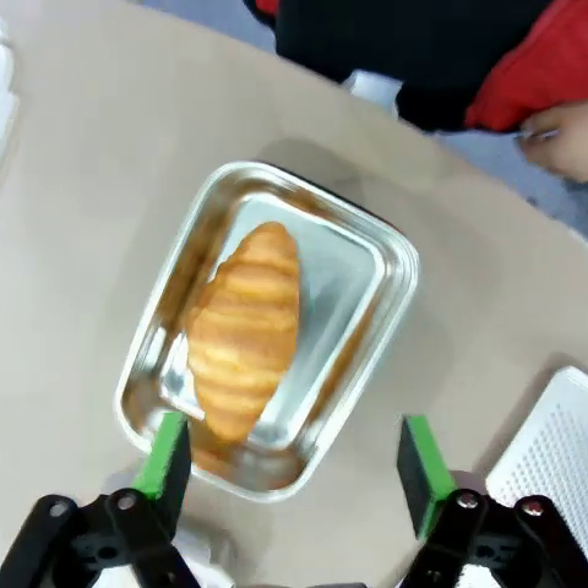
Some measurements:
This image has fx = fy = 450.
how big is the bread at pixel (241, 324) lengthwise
About 11.6 cm, I think.

